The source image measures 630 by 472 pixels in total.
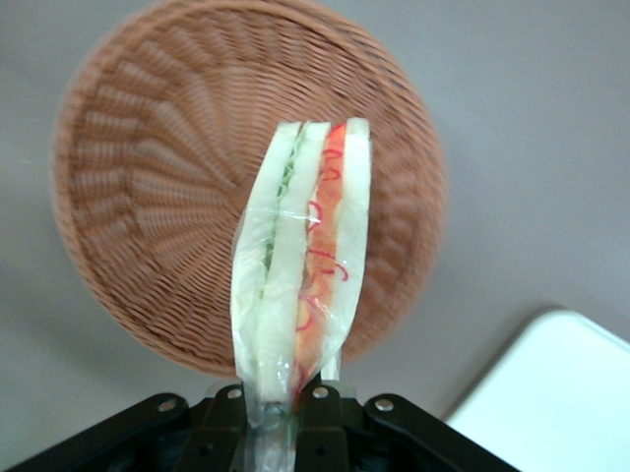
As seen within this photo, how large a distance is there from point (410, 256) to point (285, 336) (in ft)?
0.562

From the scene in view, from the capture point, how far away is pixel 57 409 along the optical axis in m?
0.410

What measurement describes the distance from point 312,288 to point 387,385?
273 mm

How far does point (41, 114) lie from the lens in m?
0.325

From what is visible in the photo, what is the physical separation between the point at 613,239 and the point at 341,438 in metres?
0.343

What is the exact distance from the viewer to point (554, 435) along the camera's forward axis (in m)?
0.377

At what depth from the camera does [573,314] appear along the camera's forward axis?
1.118 feet

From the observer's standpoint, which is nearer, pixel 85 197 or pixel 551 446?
pixel 85 197

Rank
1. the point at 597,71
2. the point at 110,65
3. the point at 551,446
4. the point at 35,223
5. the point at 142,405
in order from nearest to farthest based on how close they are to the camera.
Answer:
the point at 142,405 < the point at 110,65 < the point at 597,71 < the point at 35,223 < the point at 551,446

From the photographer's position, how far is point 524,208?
321 millimetres

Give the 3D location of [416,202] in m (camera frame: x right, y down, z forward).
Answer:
(0.071, -0.028, 0.274)

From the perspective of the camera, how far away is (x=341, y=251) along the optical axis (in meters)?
0.152

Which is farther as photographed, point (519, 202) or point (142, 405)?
point (519, 202)

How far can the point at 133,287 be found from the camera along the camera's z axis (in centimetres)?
32.4

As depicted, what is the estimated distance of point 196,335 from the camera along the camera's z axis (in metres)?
0.332

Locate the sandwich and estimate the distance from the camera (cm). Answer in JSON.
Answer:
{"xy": [305, 256], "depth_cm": 15.0}

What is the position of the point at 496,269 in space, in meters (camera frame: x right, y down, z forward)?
(0.158, 0.026, 0.337)

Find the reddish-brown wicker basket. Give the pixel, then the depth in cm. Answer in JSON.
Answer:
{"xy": [148, 187], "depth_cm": 32.5}

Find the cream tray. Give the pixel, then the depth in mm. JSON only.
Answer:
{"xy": [551, 392], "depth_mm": 365}

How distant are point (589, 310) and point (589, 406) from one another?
0.335ft
